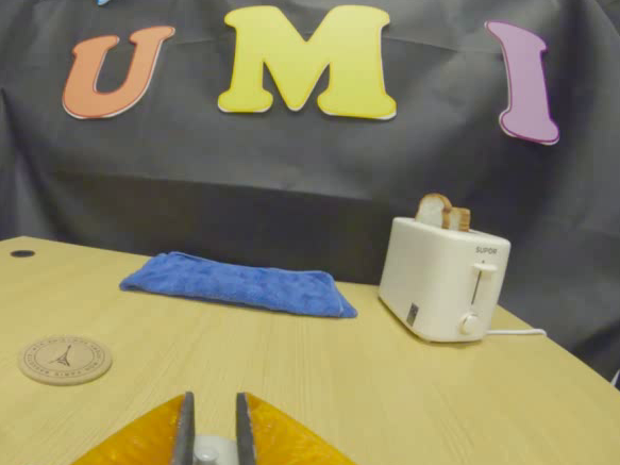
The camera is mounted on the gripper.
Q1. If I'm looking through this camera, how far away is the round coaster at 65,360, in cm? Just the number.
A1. 22.6

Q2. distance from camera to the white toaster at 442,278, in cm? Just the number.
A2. 40.5

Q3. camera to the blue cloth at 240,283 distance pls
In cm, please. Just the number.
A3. 50.9

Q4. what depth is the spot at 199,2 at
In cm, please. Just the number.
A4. 63.3

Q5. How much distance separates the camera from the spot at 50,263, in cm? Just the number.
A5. 50.5

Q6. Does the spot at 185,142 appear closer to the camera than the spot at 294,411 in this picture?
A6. No.

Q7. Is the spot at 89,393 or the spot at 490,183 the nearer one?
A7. spot at 89,393

